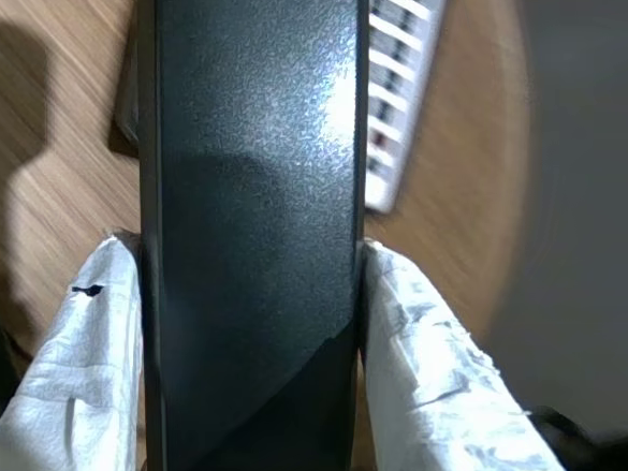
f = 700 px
the point at <156, 269> camera distance ... 11.3 centimeters
depth reading for the point at <507, 333> ... 116.3 centimeters
spatial distance the point at <219, 52> to the point at <538, 329> ... 109.1 centimeters
